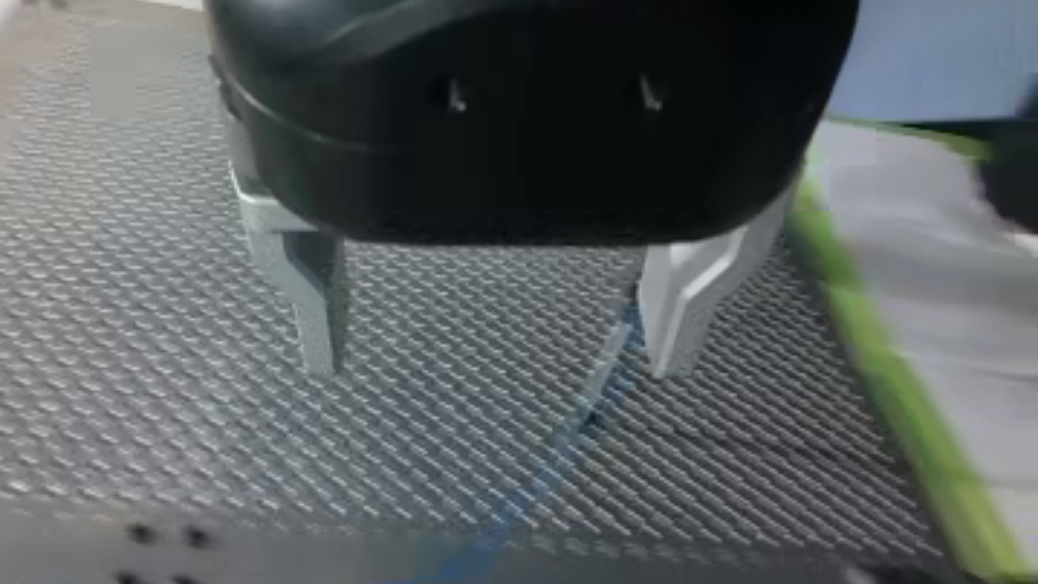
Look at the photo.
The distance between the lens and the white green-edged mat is 82 centimeters.
